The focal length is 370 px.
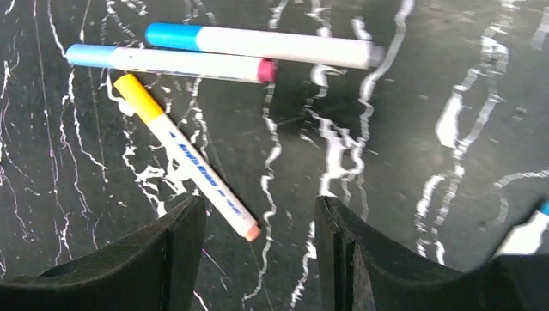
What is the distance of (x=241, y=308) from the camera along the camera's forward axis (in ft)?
0.864

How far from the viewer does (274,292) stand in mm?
250

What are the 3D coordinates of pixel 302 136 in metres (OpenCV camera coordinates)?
(0.016, -0.011, 0.207)

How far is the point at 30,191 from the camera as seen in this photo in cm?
27.7

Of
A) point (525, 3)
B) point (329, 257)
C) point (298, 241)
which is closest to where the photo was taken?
point (329, 257)

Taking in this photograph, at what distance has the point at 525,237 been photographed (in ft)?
0.630

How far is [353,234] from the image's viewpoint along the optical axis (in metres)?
0.098

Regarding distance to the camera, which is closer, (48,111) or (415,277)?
(415,277)

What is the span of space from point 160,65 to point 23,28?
0.327ft

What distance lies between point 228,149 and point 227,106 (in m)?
0.027

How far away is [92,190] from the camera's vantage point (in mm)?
261

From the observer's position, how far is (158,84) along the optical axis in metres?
0.219

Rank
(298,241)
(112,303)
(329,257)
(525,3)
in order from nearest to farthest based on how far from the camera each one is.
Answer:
(112,303), (329,257), (525,3), (298,241)

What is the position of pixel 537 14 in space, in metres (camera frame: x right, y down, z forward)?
(0.114, -0.061, 0.159)

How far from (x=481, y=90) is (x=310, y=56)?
0.083 m

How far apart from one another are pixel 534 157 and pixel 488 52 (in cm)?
5.7

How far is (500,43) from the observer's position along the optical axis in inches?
6.56

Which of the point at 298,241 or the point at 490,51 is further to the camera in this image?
the point at 298,241

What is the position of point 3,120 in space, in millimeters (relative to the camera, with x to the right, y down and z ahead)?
(-189, -24, 260)

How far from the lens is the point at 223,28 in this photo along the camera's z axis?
193 mm

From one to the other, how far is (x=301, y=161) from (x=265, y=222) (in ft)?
0.159
